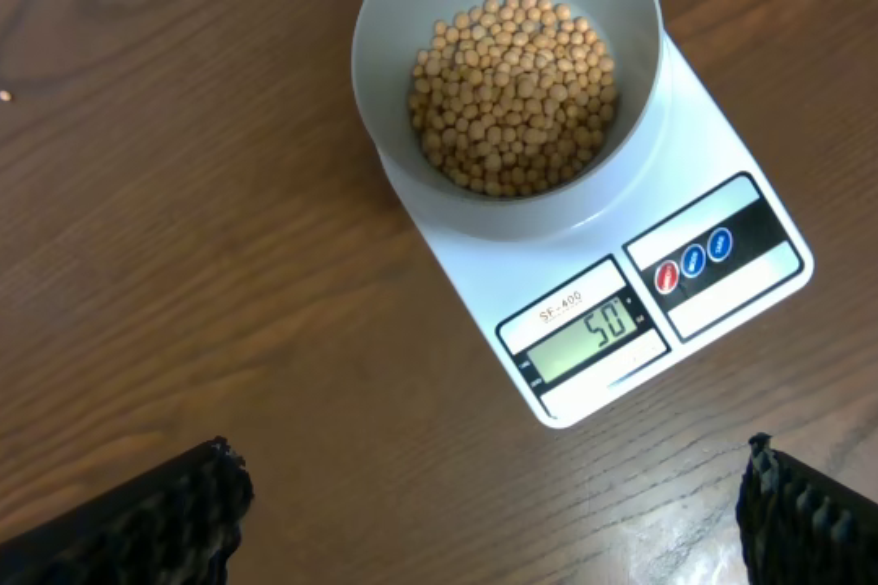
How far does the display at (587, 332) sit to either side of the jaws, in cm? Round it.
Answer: Estimate: 4 cm to the right.
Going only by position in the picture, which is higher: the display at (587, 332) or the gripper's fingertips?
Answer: The display at (587, 332) is higher in the picture.
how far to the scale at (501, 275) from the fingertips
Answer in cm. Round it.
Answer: 17 cm away.
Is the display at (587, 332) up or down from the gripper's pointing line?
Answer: Move down.
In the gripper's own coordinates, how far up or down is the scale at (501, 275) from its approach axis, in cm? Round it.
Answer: Move the gripper 3 cm down.
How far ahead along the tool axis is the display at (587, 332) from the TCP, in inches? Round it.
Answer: 6 in or so.
